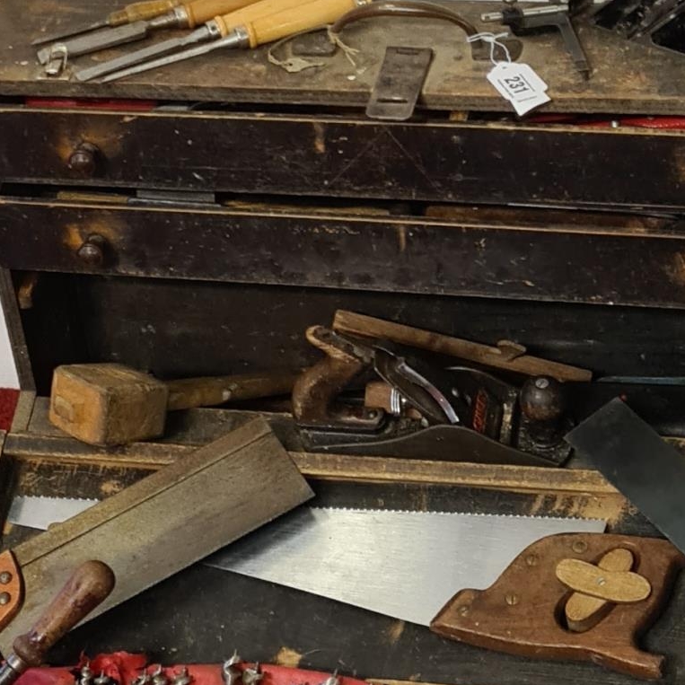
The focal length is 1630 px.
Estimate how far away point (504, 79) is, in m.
2.10
